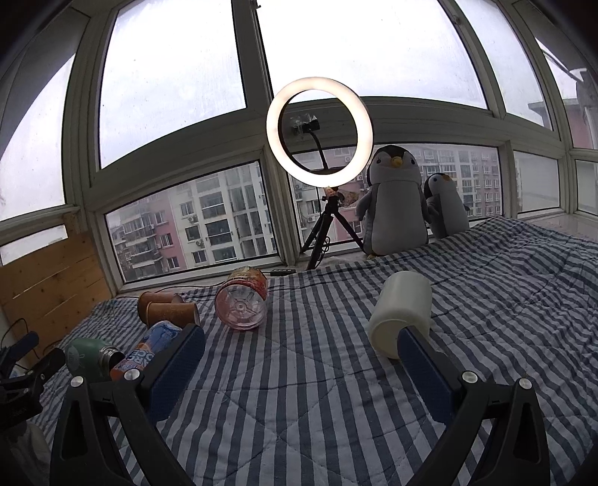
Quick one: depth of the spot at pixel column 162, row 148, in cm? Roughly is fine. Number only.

53

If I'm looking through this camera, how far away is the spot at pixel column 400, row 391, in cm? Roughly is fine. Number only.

18

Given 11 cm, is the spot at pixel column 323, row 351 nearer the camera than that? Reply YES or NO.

NO

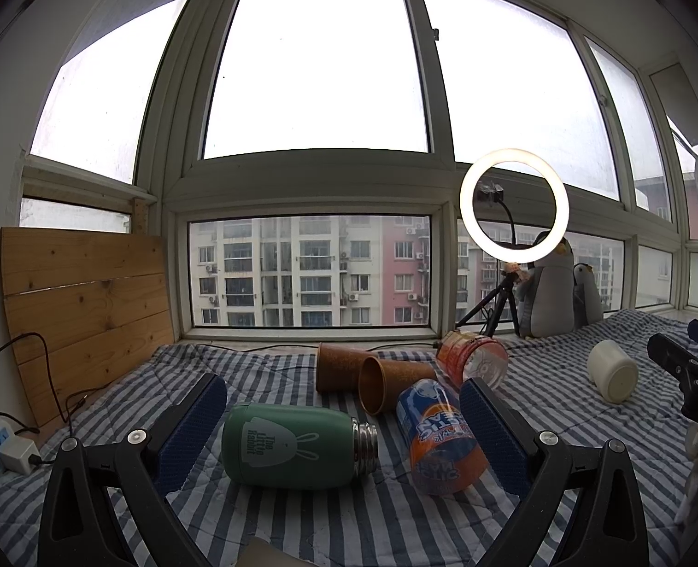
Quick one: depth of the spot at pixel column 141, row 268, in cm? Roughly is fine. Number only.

50

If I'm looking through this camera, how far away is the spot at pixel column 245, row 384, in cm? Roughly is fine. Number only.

40

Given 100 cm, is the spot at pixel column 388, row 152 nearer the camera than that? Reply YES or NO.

YES

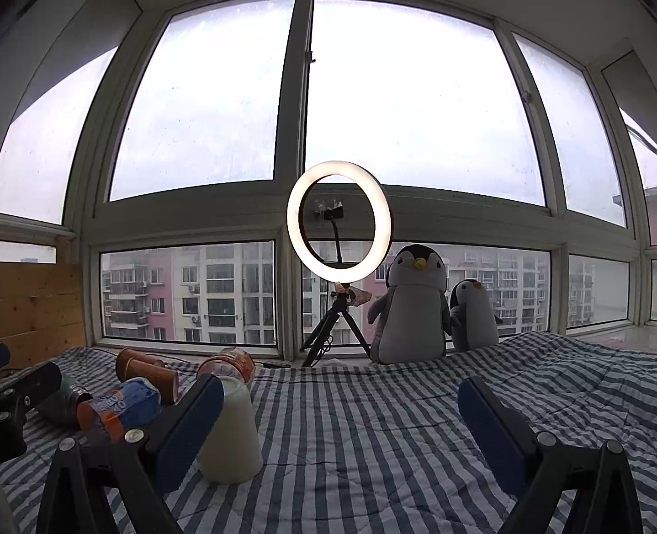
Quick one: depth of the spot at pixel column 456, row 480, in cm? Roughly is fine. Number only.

19

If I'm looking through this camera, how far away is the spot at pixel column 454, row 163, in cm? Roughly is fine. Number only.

78

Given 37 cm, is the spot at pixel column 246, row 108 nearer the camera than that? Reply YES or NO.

NO

